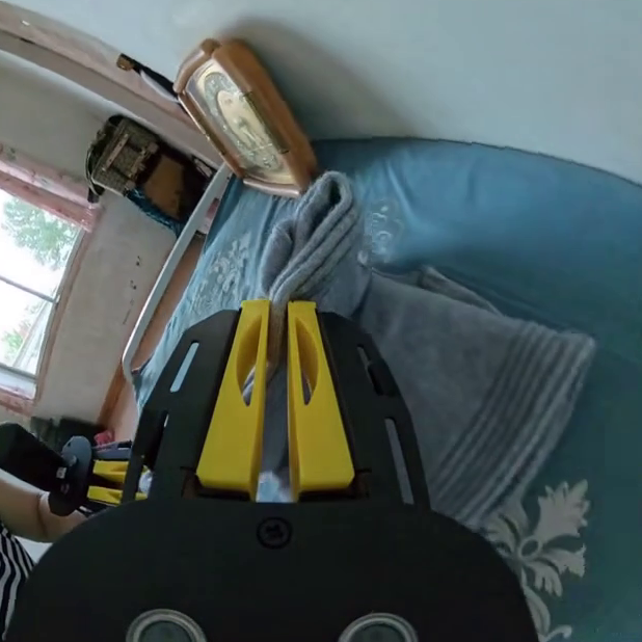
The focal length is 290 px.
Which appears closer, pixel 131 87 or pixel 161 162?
pixel 131 87

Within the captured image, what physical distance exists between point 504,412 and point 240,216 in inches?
29.23

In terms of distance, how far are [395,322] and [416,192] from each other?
194 millimetres

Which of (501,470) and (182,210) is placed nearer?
(501,470)

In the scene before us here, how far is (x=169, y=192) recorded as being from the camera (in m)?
1.84

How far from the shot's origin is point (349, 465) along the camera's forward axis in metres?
0.07

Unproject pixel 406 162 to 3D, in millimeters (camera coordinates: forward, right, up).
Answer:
(403, 139, 240)

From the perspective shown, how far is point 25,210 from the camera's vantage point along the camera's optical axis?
5.656ft

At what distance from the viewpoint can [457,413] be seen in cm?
24.9

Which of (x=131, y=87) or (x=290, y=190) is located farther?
(x=131, y=87)

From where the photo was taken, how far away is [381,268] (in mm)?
384

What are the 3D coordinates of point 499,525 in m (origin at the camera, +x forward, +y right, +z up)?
(0.201, 0.168, -0.182)

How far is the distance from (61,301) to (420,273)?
3.44 meters

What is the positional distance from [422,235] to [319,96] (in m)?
0.32

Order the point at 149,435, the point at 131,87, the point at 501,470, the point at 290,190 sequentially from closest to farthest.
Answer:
1. the point at 149,435
2. the point at 501,470
3. the point at 290,190
4. the point at 131,87

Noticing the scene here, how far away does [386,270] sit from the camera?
0.38 m

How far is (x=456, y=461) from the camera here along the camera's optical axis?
0.23m

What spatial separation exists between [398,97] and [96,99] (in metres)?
2.06

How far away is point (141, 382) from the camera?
0.87 metres

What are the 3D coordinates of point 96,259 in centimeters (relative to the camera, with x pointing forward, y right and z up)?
(228.1, -221.6, 60.7)

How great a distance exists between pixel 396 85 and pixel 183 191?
2057 mm

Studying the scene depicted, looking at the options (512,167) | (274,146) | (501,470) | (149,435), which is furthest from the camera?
(274,146)

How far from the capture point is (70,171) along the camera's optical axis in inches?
68.46
